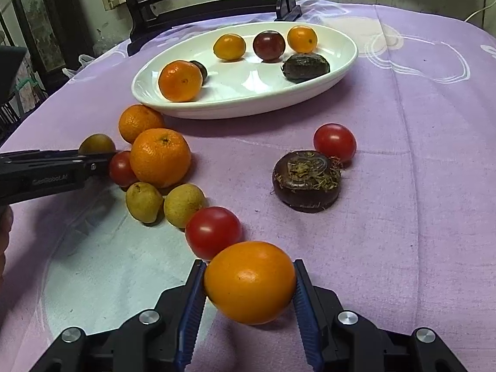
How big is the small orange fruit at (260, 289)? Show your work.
Physical span ≈ 3.4 cm
Opposite edges: (221, 251), (282, 311)
Span in pixels = √((282 − 221)² + (311 − 251)²) = 86 px
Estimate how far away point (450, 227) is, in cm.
12.9
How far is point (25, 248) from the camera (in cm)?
18.5
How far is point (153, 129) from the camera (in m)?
0.180
